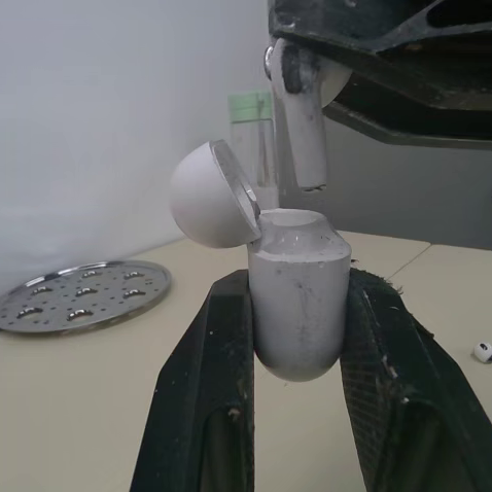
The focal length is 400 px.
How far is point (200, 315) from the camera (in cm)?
7.6
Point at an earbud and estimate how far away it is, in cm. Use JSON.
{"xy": [485, 352], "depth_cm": 31.7}
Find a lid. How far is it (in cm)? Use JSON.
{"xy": [215, 210], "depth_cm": 7.4}
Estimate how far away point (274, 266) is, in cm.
7.7
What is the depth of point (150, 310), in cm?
46.9
